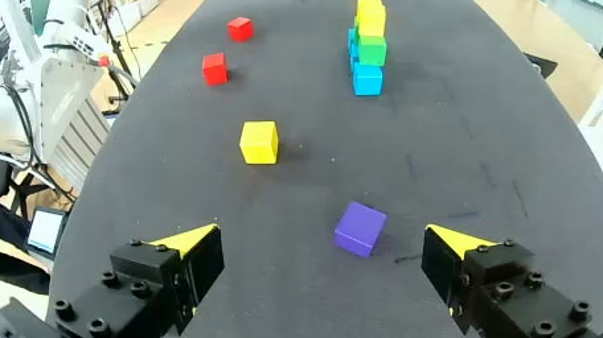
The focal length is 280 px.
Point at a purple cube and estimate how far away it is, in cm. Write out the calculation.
Location: (360, 229)
Edge pixels: (339, 219), (377, 238)
Span in pixels = √((377 − 339)² + (238 − 219)²) = 42 px
Physical span ≈ 3.1 cm
Depth = focal length × physical span ÷ span in pixels = 280 × 3.1 ÷ 42 = 20.7 cm
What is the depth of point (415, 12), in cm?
50.6
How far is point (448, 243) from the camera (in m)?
0.083
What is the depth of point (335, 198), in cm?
24.3
